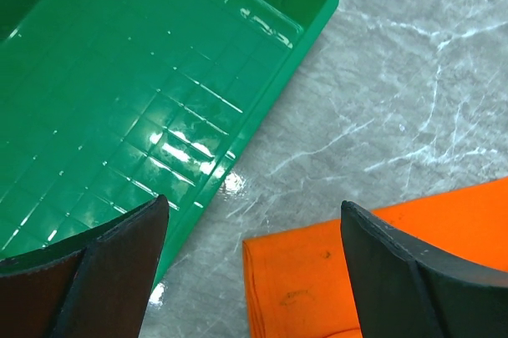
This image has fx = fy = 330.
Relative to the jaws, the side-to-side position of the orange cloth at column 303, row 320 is 41 millimeters right.
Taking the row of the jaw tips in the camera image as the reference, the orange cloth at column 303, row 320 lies below it.
